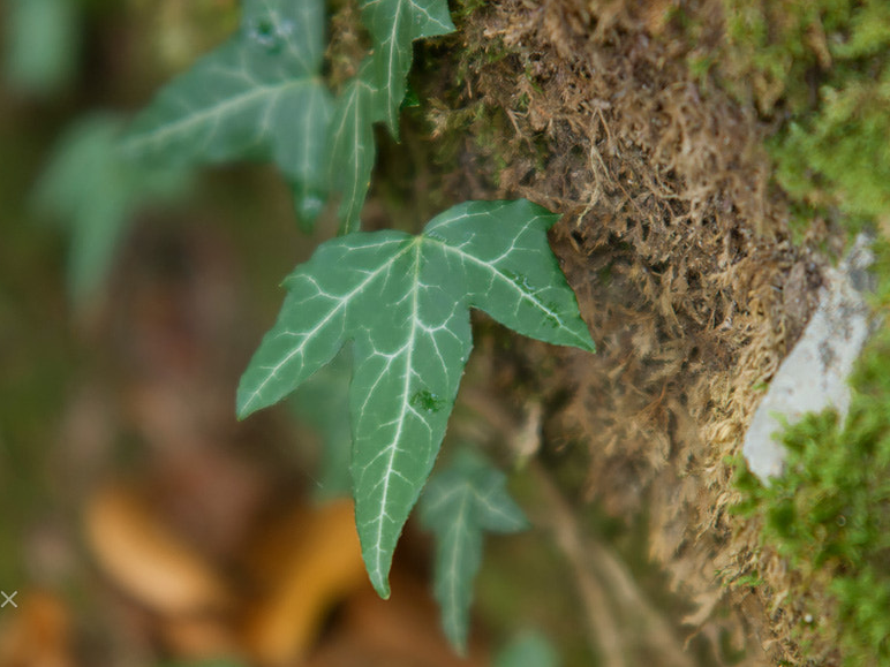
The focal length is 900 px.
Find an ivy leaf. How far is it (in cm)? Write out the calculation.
Pixel: (410, 339)
Endpoints: (355, 518), (518, 201)
Size in the image = sqrt((518 - 355)^2 + (518 - 201)^2) = 356 px
True size: about 4.6 cm
Distance from the camera = focal length * true size / size in the image = 900 * 4.6 / 356 = 11.6 cm
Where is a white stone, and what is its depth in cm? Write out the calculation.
Pixel: (815, 362)
Endpoints: (757, 475), (870, 237)
Size in the image = sqrt((870 - 757)^2 + (475 - 237)^2) = 263 px
True size: about 3.2 cm
Distance from the camera = focal length * true size / size in the image = 900 * 3.2 / 263 = 11.0 cm
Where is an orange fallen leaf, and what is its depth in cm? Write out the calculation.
Pixel: (303, 580)
Endpoints: (265, 665), (340, 500)
Size in the image = sqrt((340 - 265)^2 + (665 - 500)^2) = 181 px
True size: about 4.1 cm
Distance from the camera = focal length * true size / size in the image = 900 * 4.1 / 181 = 20.4 cm
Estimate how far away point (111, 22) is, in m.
0.245
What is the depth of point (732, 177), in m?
0.110
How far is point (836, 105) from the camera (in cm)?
10.3
